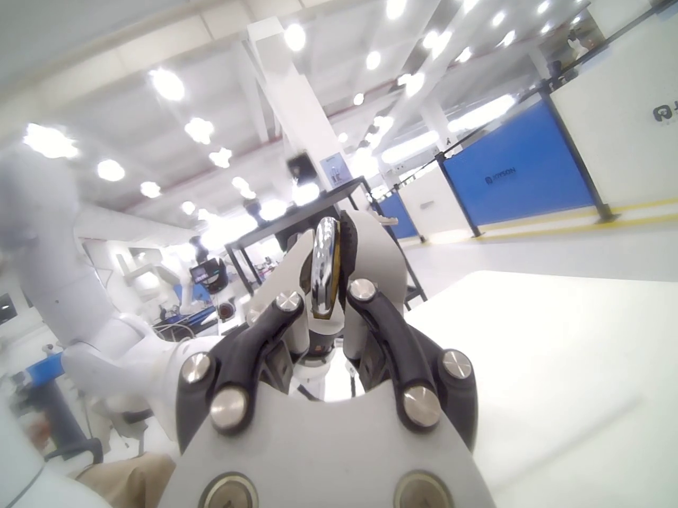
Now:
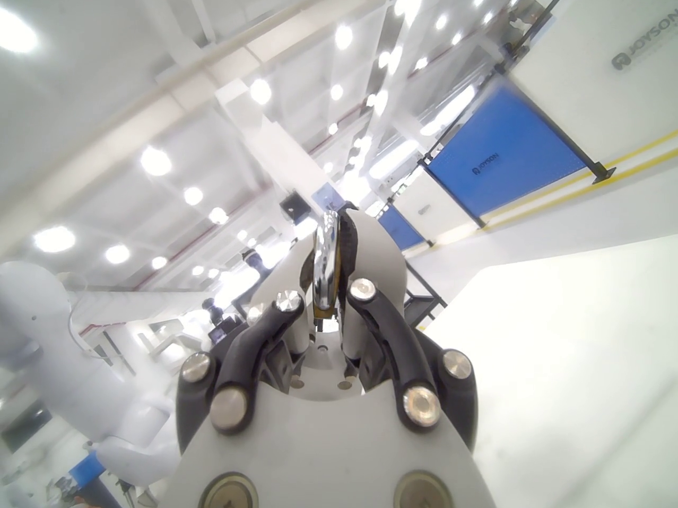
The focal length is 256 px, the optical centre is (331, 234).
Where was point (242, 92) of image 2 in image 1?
[276, 32]
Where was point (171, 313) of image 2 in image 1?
[153, 242]
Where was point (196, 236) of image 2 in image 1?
[194, 172]
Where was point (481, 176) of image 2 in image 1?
[492, 186]
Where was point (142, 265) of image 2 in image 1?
[133, 188]
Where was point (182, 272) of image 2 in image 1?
[172, 205]
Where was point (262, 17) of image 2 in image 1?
out of view
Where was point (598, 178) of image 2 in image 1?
[601, 220]
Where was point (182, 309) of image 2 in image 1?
[165, 241]
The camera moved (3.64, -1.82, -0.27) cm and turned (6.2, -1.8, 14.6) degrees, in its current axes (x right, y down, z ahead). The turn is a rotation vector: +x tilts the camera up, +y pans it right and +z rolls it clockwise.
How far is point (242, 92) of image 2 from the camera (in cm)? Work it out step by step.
In image 1: (276, 32)
Lens distortion: too large to triangulate
Depth ≈ 247.8 cm
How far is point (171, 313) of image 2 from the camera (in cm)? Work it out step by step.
In image 1: (153, 242)
Lens distortion: small
Corrected for the turn = (153, 242) rotated by (-6.2, 1.8, -14.6) degrees = (173, 313)
Shift in x = 173 − 171 = 2 px, too small to triangulate
Depth ≈ 543.5 cm
